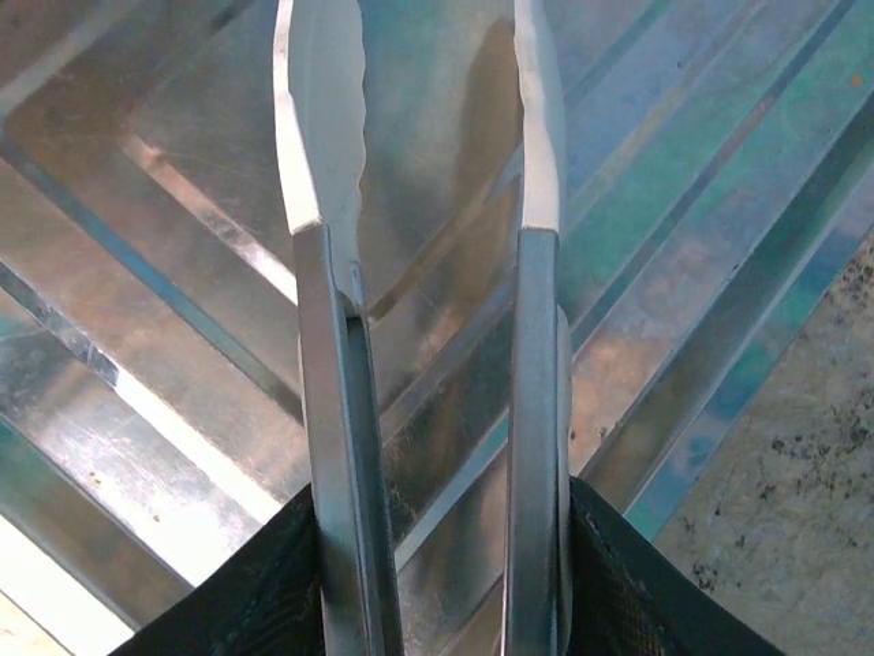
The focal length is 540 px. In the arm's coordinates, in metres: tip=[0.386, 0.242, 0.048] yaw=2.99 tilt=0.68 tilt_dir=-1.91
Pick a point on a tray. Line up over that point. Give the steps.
Tray: pixel (137, 342)
Where the gripper would land: (424, 483)
Gap right in the picture ≈ -0.071 m
Gap up in the picture ≈ 0.034 m
Picture right, in the arm's axes = (cos(yaw), sin(yaw)) = (cos(2.99), sin(2.99)) = (-0.989, 0.151)
Picture up, in the arm's axes = (-sin(yaw), cos(yaw)) = (-0.151, -0.989)
Move = gap right × picture right + gap up × picture up = -0.071 × (-0.989, 0.151) + 0.034 × (-0.151, -0.989) = (0.065, -0.044) m
New position = tip + move = (0.386, 0.242) + (0.065, -0.044) = (0.451, 0.198) m
Length of the move = √(0.065² + (-0.044)²) = 0.078 m
Lined up to begin with (within 0.02 m)? 0.078 ≥ 0.02, so no
